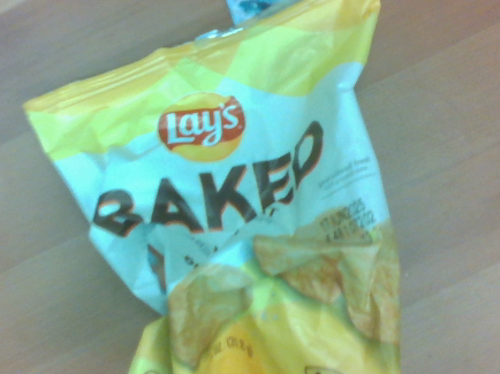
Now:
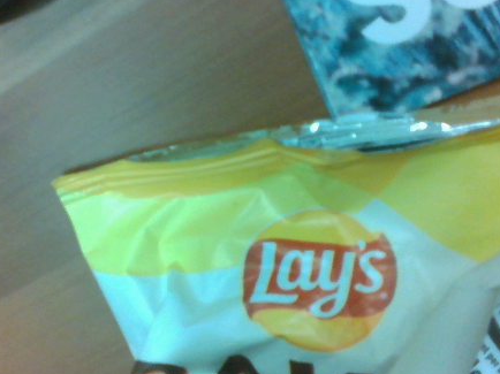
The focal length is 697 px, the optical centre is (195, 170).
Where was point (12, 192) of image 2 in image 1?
[29, 65]
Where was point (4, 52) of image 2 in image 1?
out of view
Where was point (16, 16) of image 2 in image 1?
out of view
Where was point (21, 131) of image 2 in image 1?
[41, 24]
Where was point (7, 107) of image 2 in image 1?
[33, 8]
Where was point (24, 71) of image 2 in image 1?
out of view
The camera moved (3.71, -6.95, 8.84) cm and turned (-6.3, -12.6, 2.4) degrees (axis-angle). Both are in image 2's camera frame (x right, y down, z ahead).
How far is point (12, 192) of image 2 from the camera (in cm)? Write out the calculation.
Same point in image 1: (29, 65)
Lens distortion: small
With the camera's turn undone = (29, 65) rotated by (6.3, 12.6, -2.4) degrees = (178, -7)
Parallax in y = -7 - 192 = -199 px
Pixels from centre = -7 - 170 = -177 px
Depth = (focal length · move down - pixels from centre · move ahead) / parallax = (697 · (-6.95) - (-177) · 8.84) / (-199) = (-4844.15 - (-1564.68)) / (-199) = -3279.47 / (-199) = 16.5 cm
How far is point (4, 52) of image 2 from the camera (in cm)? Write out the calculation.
Same point in image 1: out of view, so can't triangulate
Depth ≈ 15.6 cm
